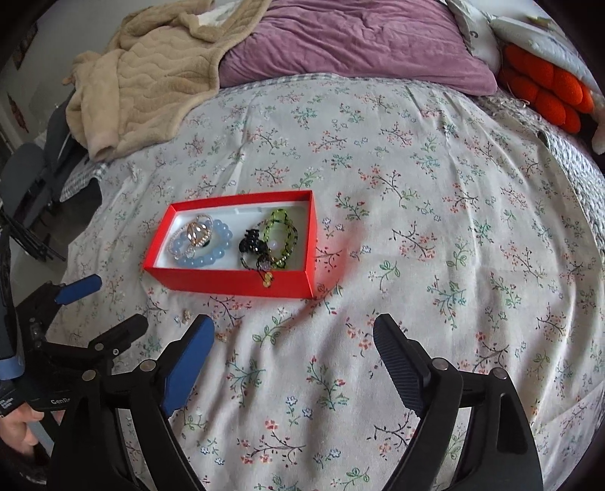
Q: How far is the spot at pixel 143,195 from where the picture was taken?
A: 40.2 centimetres
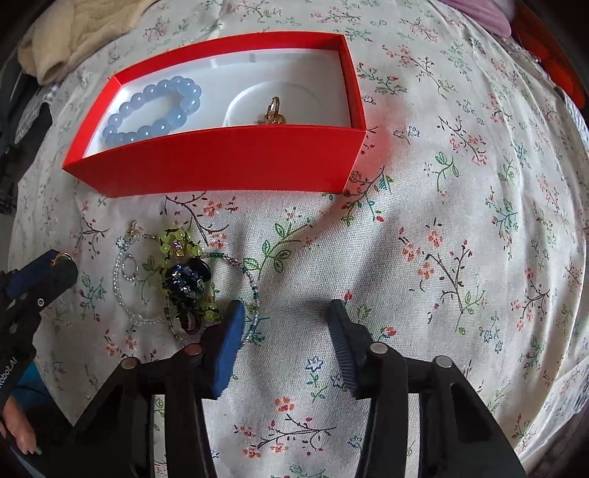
Q: How far is the spot at pixel 309,218 from where the picture was taken?
A: 13.1 centimetres
